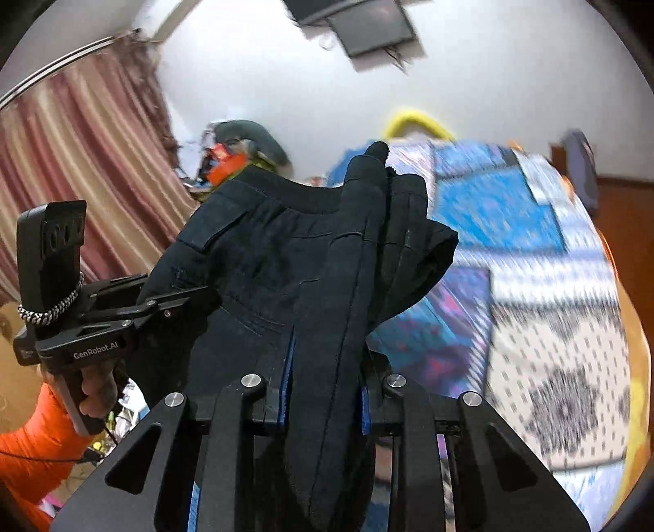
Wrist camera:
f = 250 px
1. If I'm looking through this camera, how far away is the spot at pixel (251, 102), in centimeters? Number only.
141.9
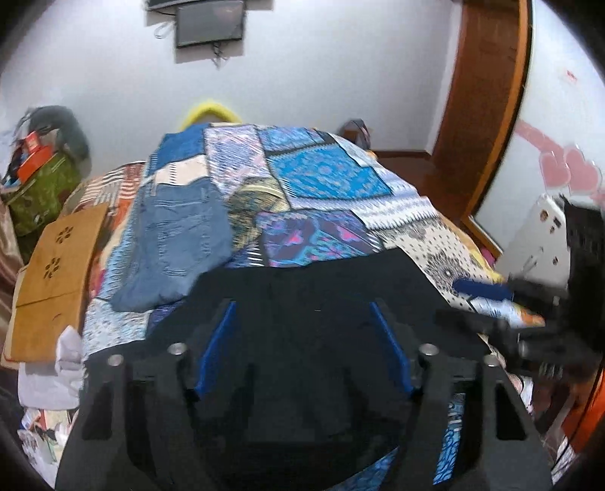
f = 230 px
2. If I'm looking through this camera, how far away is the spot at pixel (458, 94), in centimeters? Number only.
145.6
